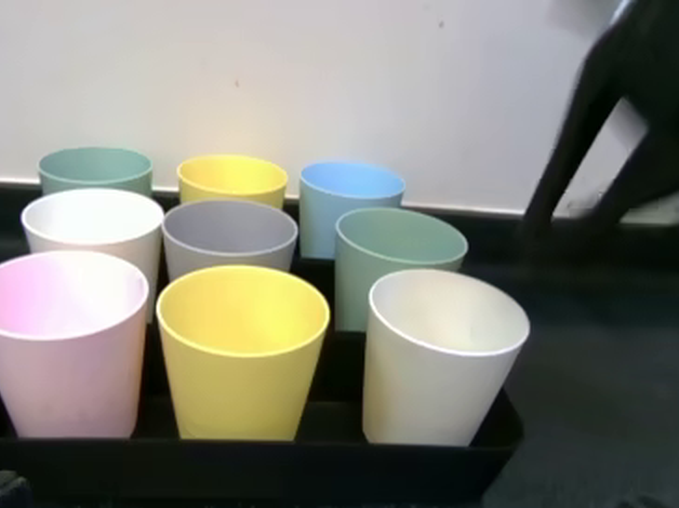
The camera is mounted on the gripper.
Compared with the white cup, the tray at <227, 462> sits to the left in the photo.
The answer for where the white cup is vertically in the image relative to the tray at <227, 462> is up.
